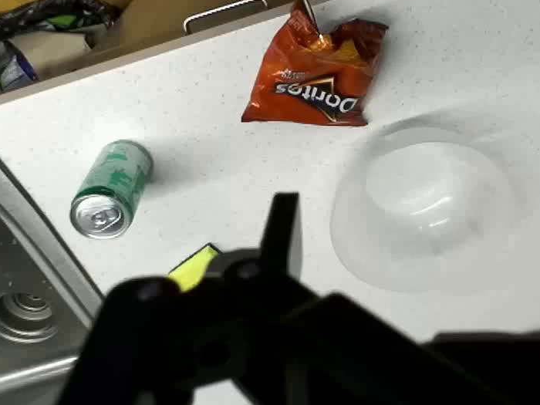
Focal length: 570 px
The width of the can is 2 inches.
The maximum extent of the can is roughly 4 inches.
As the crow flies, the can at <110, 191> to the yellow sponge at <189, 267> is 8 inches.
